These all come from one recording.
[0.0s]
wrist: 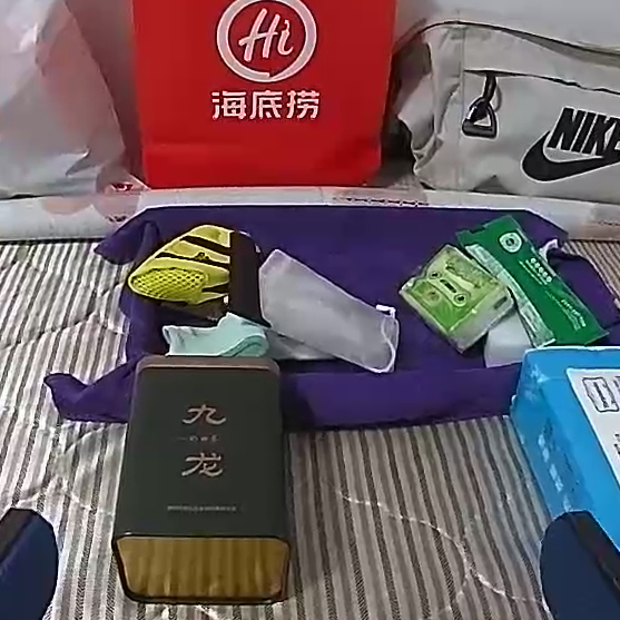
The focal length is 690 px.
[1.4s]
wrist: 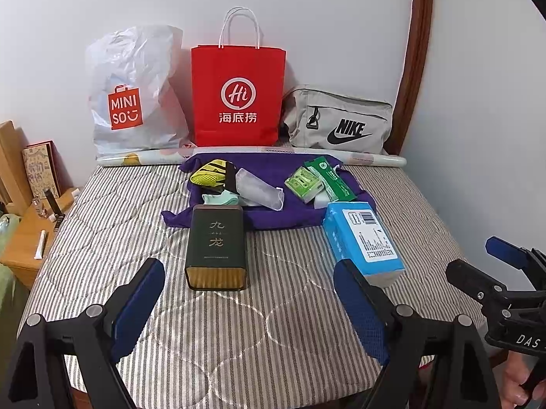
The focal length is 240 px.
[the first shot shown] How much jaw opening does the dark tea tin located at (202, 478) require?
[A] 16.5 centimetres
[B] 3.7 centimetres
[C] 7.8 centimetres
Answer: [C] 7.8 centimetres
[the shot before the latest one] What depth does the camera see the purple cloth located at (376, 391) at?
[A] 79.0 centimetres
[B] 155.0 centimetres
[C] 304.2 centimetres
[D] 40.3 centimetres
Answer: [D] 40.3 centimetres
